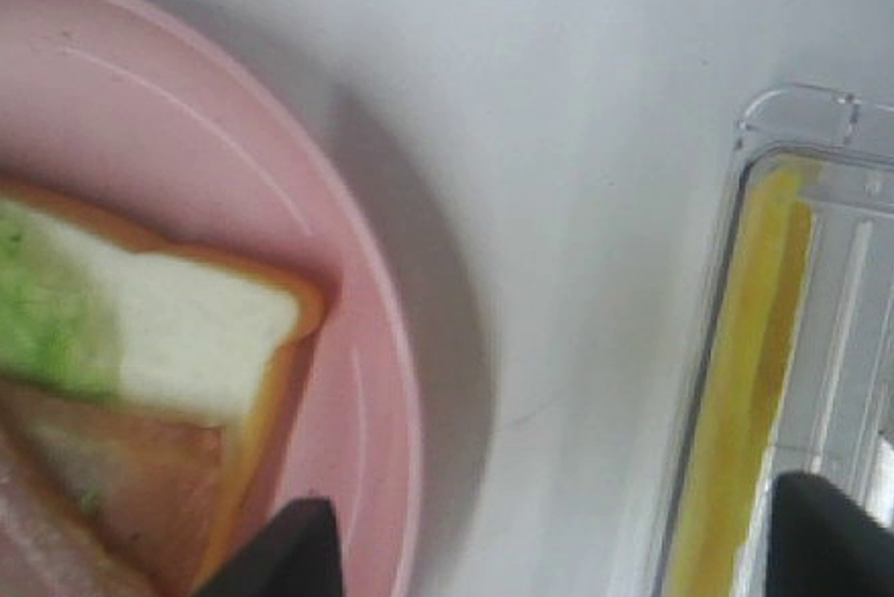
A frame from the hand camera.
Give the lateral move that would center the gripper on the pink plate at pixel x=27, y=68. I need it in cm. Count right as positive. -11.1
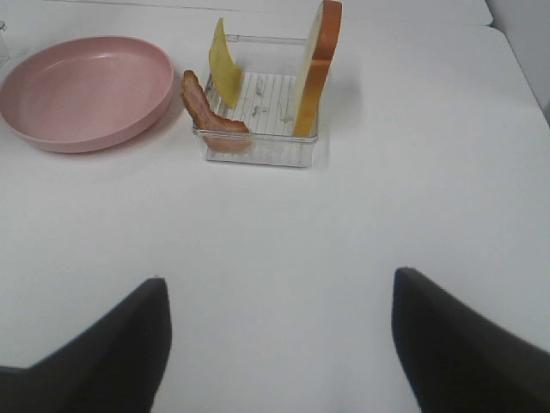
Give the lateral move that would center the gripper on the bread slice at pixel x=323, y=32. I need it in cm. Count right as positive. 5.3
